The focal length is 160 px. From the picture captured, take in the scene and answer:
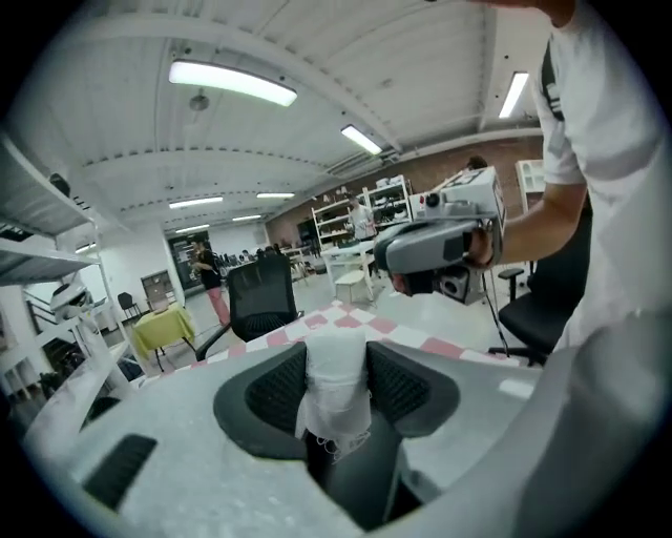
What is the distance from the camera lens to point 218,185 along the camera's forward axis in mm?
3103

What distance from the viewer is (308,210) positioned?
4932 mm

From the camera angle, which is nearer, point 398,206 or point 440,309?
point 440,309

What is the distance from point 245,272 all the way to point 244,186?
12.938ft

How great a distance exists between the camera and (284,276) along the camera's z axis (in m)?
0.976

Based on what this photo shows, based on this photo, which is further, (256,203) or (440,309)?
(256,203)

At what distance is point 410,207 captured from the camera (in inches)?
139.24

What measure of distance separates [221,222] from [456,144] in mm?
7078

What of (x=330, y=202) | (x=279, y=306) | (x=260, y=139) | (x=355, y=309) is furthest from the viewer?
(x=330, y=202)

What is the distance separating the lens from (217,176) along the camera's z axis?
2686mm

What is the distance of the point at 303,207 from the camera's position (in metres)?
4.955

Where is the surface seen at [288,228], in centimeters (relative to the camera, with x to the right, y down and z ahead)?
(-157.8, -127.4, 519.3)

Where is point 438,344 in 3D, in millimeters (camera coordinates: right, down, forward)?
(230, 174, 295)

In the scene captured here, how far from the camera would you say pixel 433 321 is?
5.252ft

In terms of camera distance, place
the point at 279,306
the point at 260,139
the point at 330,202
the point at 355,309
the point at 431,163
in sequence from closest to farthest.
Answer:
the point at 355,309, the point at 279,306, the point at 260,139, the point at 431,163, the point at 330,202

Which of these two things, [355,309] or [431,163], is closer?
[355,309]

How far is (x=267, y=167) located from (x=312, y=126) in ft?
4.846

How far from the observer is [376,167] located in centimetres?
383.8

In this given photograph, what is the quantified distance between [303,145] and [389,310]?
338.8 cm

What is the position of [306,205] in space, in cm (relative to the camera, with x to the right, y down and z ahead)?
(-93.1, -197.3, 492.9)

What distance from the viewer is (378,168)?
150.91 inches

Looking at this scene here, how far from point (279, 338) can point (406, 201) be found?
13.149ft

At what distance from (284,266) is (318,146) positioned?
316.1 centimetres
